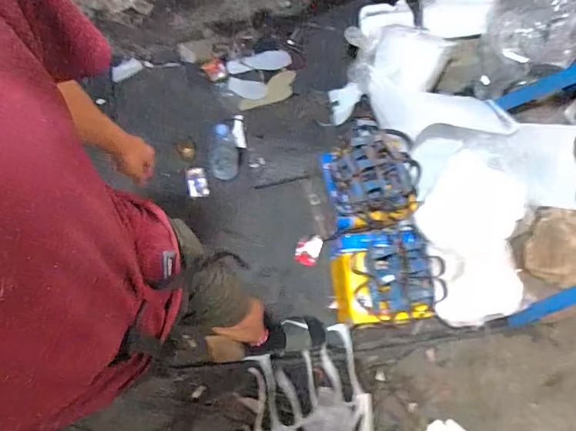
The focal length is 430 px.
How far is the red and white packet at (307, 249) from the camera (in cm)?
146.2
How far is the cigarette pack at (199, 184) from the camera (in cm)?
150.2
